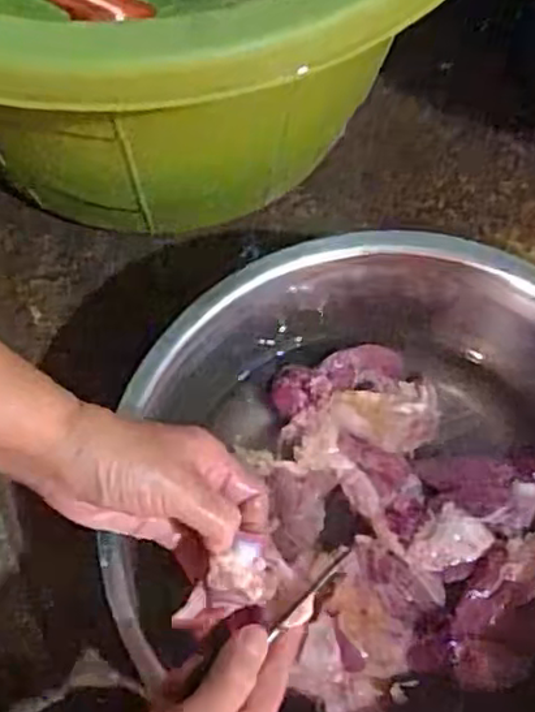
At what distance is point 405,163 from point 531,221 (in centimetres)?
11.9

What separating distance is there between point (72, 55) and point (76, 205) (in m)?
0.250

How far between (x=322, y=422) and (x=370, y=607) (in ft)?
0.457

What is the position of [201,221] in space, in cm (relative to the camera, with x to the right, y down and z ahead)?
(-5.2, -10.0, 64.4)

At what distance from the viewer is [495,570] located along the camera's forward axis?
0.560m

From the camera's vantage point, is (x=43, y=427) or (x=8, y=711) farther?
(x=8, y=711)

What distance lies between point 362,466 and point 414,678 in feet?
0.508

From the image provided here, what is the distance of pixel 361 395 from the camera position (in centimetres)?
60.2

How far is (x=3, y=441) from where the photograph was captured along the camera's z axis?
1.213ft

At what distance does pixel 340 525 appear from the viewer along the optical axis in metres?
0.573

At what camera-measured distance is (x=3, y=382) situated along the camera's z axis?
368mm

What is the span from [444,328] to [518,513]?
0.146 m

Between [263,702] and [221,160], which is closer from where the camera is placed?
[263,702]

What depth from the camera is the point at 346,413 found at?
0.599 metres

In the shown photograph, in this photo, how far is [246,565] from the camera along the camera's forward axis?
1.363ft

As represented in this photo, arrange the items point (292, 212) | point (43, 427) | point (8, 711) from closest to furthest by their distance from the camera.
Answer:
point (43, 427), point (8, 711), point (292, 212)

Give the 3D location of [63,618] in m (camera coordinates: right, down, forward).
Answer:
(-0.147, 0.189, 0.551)

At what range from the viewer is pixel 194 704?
1.180ft

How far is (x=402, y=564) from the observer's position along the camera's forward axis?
1.846ft

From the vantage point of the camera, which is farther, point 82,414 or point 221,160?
point 221,160

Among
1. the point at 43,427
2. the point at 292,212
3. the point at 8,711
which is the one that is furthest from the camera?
the point at 292,212

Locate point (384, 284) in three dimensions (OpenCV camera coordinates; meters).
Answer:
(0.085, -0.049, 0.607)

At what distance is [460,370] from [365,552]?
6.15 inches
